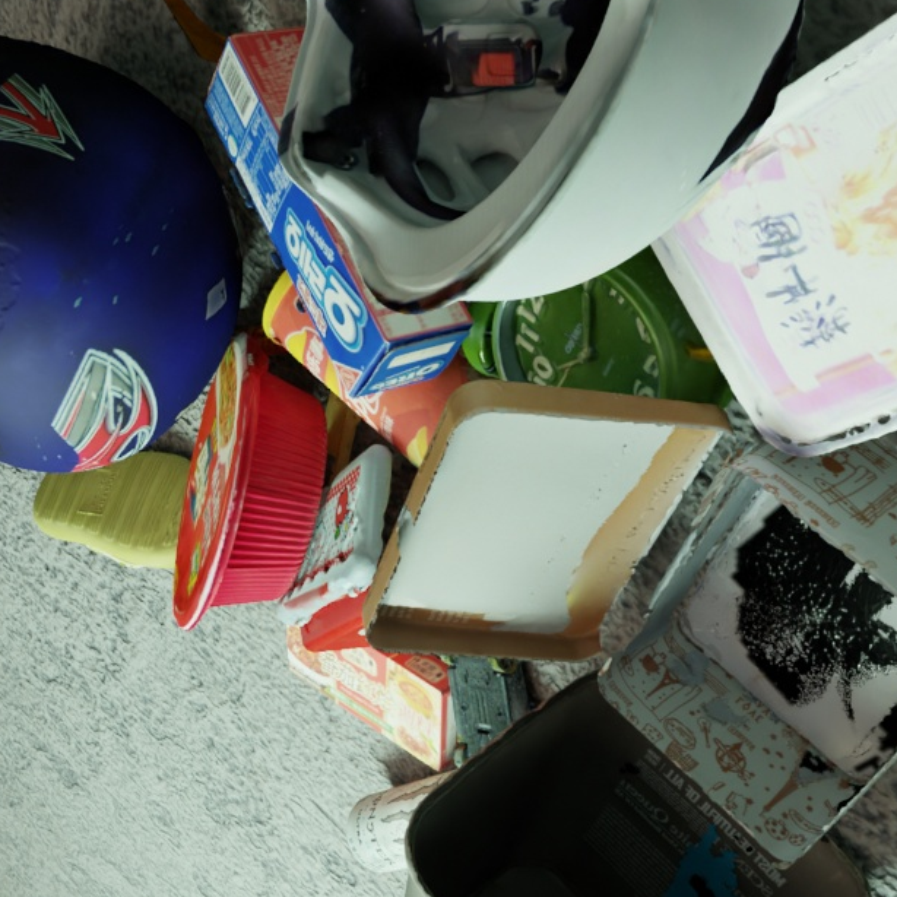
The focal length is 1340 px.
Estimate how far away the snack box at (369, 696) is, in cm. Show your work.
Opposite edges: (285, 630), (453, 745)
Physical span ≈ 14.4 cm
Apparent span = √((453 − 285)² + (745 − 630)²) = 204 px
Depth = focal length × physical span / apparent span = 1340 × 14.4 / 204 = 94.6 cm
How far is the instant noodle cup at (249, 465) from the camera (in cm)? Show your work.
Opposite edges: (257, 334), (193, 628)
Physical span ≈ 19.3 cm
Apparent span = √((257 − 193)² + (628 − 334)²) = 301 px
Depth = focal length × physical span / apparent span = 1340 × 19.3 / 301 = 85.9 cm
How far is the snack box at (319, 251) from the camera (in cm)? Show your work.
Opposite edges: (239, 33), (420, 382)
Physical span ≈ 20.8 cm
Apparent span = √((420 − 239)² + (382 − 33)²) = 393 px
Depth = focal length × physical span / apparent span = 1340 × 20.8 / 393 = 70.9 cm
